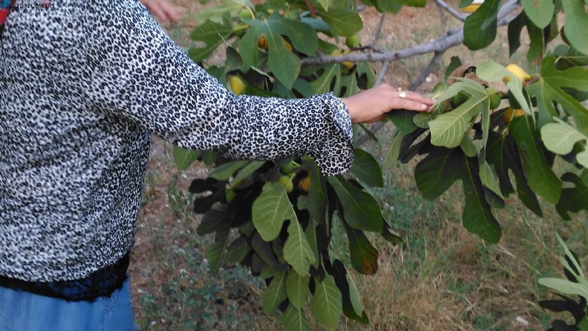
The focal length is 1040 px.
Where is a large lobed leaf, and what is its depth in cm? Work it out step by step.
Position in the image: (473, 188)
Opposite edges: (430, 154), (499, 238)
Apparent size = sqrt((499 - 430)^2 + (238 - 154)^2) = 109 px
Real size: about 21.6 cm
Distance = focal length * real size / apparent size = 1040 * 21.6 / 109 = 206.1 cm
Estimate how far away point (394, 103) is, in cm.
193.4
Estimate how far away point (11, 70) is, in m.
1.82
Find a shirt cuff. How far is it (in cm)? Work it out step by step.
Position in the image: (336, 139)
Opposite edges: (334, 174), (336, 97)
Apparent size = sqrt((336 - 334)^2 + (174 - 97)^2) = 77 px
Real size: about 14.6 cm
Distance = focal length * real size / apparent size = 1040 * 14.6 / 77 = 197.2 cm
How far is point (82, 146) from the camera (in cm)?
190.2
